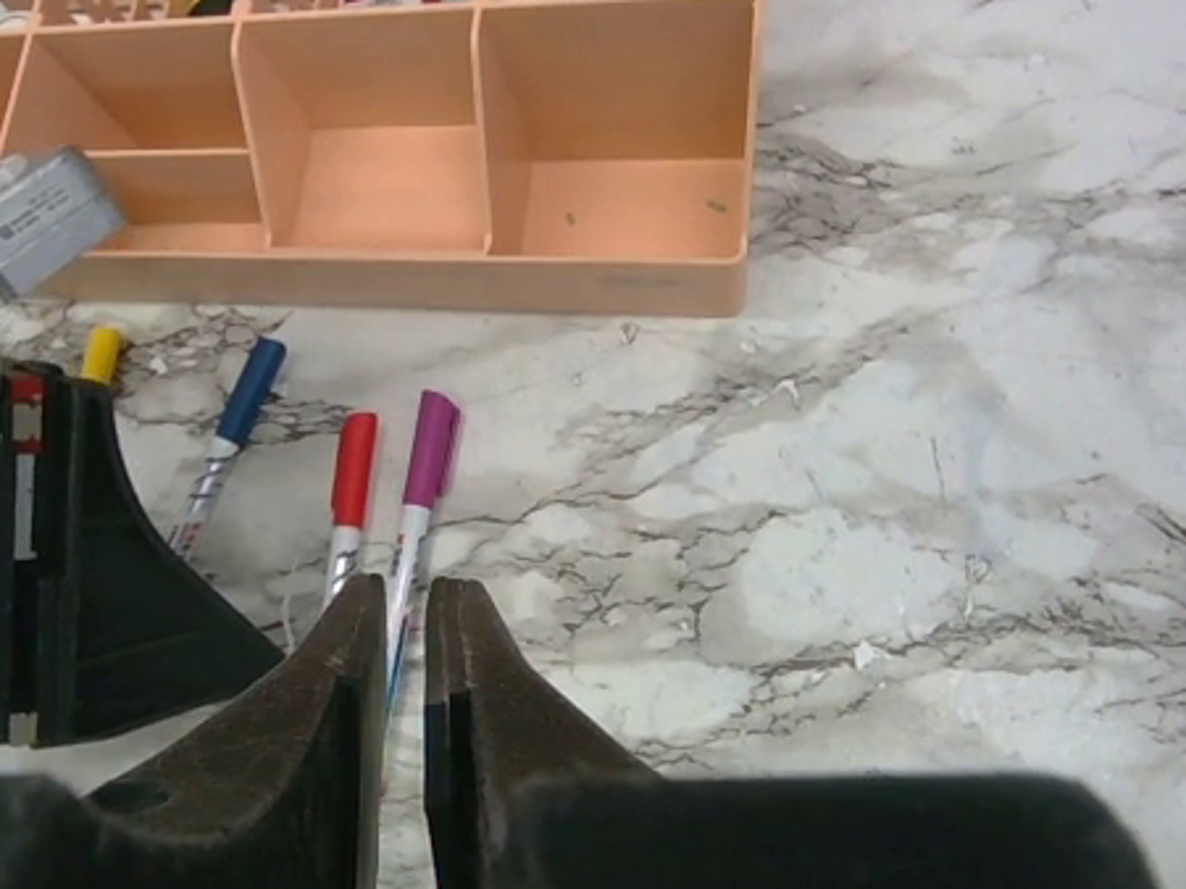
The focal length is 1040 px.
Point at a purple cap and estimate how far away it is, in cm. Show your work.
Pixel: (437, 414)
Endpoints: (422, 507), (442, 396)
Size in pixels = sqrt((442 - 422)^2 + (507 - 396)^2) = 113 px
Physical size: about 4.0 cm
Distance from the camera = focal length * physical size / size in pixels = 1040 * 4.0 / 113 = 36.8 cm
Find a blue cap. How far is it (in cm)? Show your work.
Pixel: (269, 353)
Endpoints: (228, 441), (274, 341)
Size in pixels = sqrt((274 - 228)^2 + (441 - 341)^2) = 110 px
Physical size: about 4.1 cm
Distance from the camera = focal length * physical size / size in pixels = 1040 * 4.1 / 110 = 38.8 cm
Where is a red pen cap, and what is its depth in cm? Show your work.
Pixel: (351, 498)
Endpoints: (346, 524), (361, 414)
Size in pixels = sqrt((361 - 346)^2 + (524 - 414)^2) = 111 px
Physical size: about 3.9 cm
Distance from the camera = focal length * physical size / size in pixels = 1040 * 3.9 / 111 = 36.5 cm
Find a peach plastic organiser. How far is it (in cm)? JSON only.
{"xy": [532, 148], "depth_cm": 38.1}
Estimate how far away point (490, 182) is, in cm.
33.4
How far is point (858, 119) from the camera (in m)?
0.367
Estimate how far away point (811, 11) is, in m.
0.383
